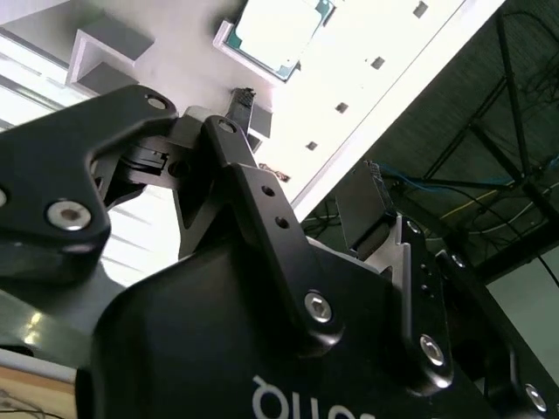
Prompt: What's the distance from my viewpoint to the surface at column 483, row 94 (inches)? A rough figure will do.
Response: 42 inches

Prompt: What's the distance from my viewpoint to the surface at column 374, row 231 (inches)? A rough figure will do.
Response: 5 inches

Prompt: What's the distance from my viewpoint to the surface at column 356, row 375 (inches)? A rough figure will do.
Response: 3 inches

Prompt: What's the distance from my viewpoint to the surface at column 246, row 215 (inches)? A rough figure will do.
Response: 3 inches

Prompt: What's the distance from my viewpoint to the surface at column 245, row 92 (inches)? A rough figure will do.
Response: 10 inches

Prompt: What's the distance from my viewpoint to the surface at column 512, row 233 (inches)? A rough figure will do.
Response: 57 inches

